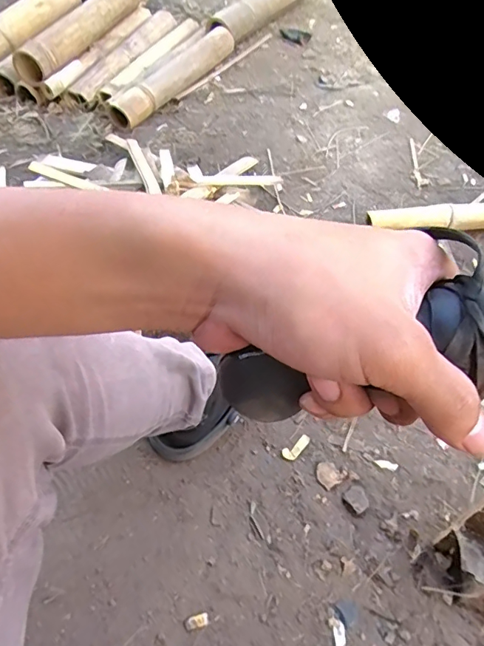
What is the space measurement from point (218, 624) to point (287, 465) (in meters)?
0.204

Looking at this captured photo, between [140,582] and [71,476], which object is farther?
[71,476]

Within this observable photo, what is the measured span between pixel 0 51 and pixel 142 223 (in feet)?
5.587

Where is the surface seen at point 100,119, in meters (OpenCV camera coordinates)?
(-0.367, -0.529, 1.196)

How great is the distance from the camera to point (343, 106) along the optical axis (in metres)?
1.275

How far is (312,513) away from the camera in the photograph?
2.031 ft

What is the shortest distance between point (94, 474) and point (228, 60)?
49.58 inches

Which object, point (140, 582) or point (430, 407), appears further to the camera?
point (140, 582)

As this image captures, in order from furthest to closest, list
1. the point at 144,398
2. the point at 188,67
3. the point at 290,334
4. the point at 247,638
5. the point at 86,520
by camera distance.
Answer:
1. the point at 188,67
2. the point at 86,520
3. the point at 247,638
4. the point at 144,398
5. the point at 290,334

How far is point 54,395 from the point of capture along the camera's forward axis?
0.918ft

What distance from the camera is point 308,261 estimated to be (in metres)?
0.148

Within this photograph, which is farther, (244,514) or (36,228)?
(244,514)

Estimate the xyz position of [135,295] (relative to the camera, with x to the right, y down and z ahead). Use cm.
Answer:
(-3.8, -1.0, 16.8)

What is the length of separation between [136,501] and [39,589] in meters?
0.134

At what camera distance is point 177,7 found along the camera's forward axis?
161.8 centimetres

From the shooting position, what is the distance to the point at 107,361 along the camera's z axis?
361 mm

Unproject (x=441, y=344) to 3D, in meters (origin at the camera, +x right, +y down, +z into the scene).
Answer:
(0.069, 0.007, 0.164)

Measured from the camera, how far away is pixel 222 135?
45.41 inches

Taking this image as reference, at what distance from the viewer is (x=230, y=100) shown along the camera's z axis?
4.159 feet

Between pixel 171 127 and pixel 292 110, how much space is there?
0.338 metres

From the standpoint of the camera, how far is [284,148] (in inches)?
44.69

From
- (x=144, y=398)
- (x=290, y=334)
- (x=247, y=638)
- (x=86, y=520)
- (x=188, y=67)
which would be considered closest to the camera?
(x=290, y=334)

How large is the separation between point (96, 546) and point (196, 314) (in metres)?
0.501
